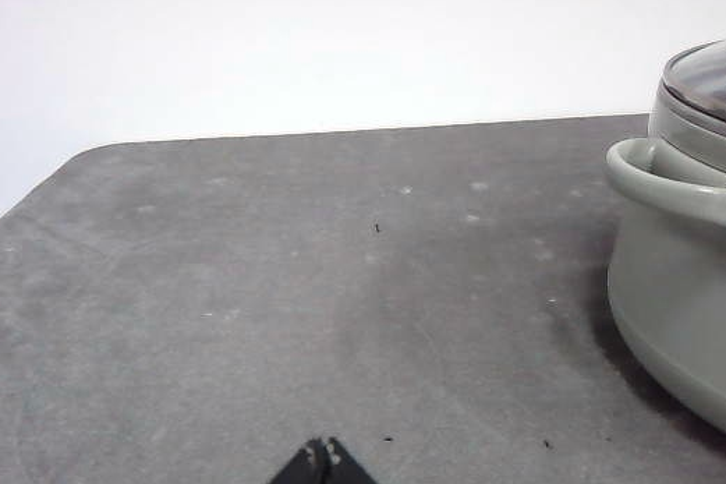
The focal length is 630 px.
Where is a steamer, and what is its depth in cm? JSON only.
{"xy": [691, 261], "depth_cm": 25.9}
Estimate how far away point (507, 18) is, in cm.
69.6
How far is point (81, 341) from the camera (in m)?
0.40
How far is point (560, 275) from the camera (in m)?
0.43
